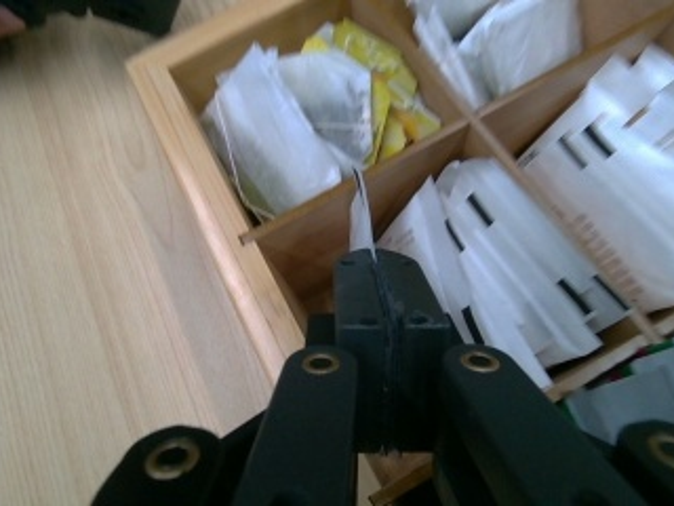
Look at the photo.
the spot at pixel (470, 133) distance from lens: 12.6 cm
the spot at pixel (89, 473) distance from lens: 17.6 cm
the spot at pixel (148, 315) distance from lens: 19.6 cm
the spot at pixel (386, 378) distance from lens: 7.7 cm
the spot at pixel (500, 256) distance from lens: 11.9 cm
